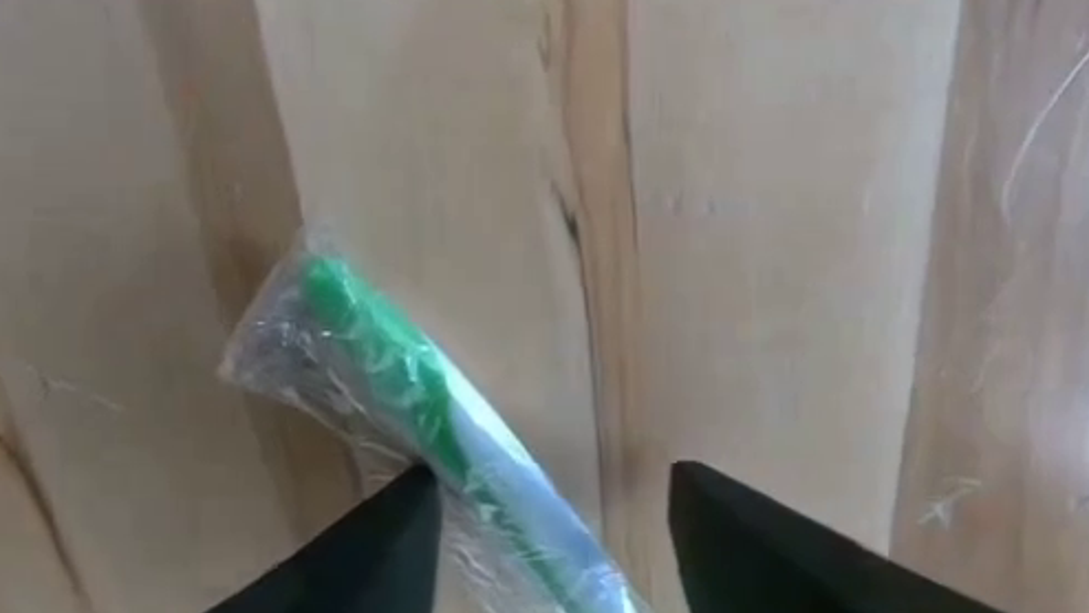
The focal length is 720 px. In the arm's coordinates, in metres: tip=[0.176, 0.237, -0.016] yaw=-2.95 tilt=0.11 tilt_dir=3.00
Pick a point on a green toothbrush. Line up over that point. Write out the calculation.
Green toothbrush: pixel (437, 446)
Where the gripper would land: (566, 486)
Offset right in the picture ≈ -0.020 m
Offset up in the picture ≈ 0.013 m
Picture right, in the arm's axes = (cos(yaw), sin(yaw)) = (cos(-2.95), sin(-2.95)) = (-0.982, -0.190)
Picture up, in the arm's axes = (-sin(yaw), cos(yaw)) = (0.190, -0.982)
Move = offset right × picture right + offset up × picture up = -0.020 × (-0.982, -0.190) + 0.013 × (0.190, -0.982) = (0.022, -0.009) m
Goal = tip + move = (0.176, 0.237) + (0.022, -0.009) = (0.198, 0.228) m
Distance to move = √(0.022² + (-0.009)²) = 0.024 m
Already lined up (within 0.02 m)? 0.024 ≥ 0.02, so no
